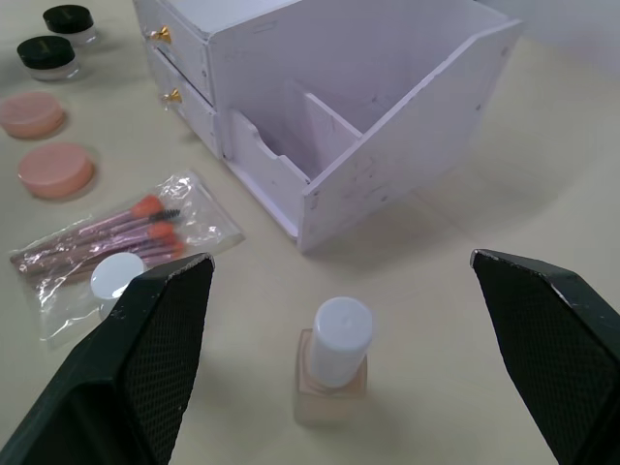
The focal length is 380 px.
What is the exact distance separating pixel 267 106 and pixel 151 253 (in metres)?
0.15

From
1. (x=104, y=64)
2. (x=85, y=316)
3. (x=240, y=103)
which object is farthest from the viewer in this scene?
(x=104, y=64)

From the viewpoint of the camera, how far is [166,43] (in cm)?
31.4

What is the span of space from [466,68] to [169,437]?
0.885 feet

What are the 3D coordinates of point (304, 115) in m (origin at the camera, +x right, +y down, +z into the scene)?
(-0.005, -0.092, 0.312)

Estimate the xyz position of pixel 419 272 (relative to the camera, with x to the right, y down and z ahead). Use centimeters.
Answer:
(8.4, 3.4, 29.3)

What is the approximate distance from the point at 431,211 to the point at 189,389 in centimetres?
28.9

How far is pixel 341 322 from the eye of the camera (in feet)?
0.48

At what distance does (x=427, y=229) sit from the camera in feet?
1.05

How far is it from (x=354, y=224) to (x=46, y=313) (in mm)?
230

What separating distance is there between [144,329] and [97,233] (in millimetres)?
270

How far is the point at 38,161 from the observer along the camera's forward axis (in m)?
0.33

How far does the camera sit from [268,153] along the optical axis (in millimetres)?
277

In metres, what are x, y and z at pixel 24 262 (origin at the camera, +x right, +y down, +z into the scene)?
(-0.210, 0.025, 0.275)

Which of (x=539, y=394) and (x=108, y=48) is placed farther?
(x=108, y=48)

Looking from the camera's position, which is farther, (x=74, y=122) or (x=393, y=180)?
(x=74, y=122)

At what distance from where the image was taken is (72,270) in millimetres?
272

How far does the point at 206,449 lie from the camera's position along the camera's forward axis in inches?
8.26

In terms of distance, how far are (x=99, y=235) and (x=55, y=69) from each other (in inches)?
9.61

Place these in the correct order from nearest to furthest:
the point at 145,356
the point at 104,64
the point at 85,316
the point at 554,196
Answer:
1. the point at 145,356
2. the point at 85,316
3. the point at 554,196
4. the point at 104,64

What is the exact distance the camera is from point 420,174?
332mm

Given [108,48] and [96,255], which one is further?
[108,48]

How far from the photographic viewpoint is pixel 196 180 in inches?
13.23
